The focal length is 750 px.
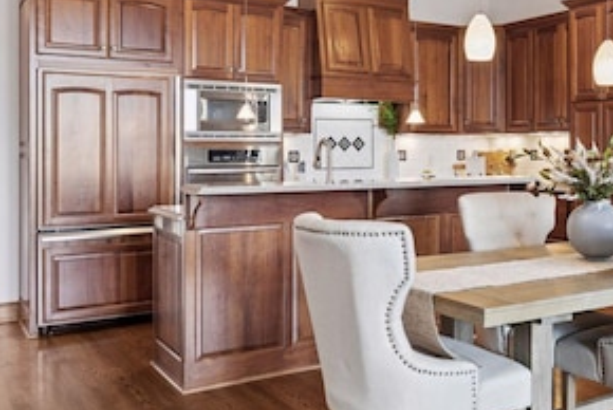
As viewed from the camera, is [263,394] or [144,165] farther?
[144,165]

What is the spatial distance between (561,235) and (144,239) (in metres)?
3.25

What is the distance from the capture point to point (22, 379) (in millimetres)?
4261

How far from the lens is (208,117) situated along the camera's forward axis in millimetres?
5718

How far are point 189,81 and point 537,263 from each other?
336 cm

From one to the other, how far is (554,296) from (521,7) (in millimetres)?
5366

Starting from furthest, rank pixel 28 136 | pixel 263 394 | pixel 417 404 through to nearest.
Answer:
1. pixel 28 136
2. pixel 263 394
3. pixel 417 404

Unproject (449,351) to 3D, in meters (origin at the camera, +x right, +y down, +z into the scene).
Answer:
(0.49, 0.50, 2.52)

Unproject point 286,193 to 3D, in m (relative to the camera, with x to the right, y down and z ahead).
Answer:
(-0.09, -0.07, 4.01)

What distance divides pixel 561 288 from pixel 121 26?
12.9 ft

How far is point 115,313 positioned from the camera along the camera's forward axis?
17.8ft

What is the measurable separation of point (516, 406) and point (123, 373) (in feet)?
8.21

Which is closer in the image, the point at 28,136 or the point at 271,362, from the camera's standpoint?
the point at 271,362

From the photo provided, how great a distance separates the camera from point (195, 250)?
3846mm

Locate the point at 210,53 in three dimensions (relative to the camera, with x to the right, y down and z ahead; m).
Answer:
(-0.70, -1.14, 5.69)

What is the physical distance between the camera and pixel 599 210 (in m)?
3.01

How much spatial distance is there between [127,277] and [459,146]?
3.55 metres

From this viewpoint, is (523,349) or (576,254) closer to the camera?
(523,349)

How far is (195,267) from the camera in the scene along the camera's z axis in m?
3.85

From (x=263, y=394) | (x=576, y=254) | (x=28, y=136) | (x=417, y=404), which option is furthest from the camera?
(x=28, y=136)

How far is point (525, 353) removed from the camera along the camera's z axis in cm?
259

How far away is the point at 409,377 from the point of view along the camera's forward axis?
227cm

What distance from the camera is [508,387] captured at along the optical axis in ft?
7.91
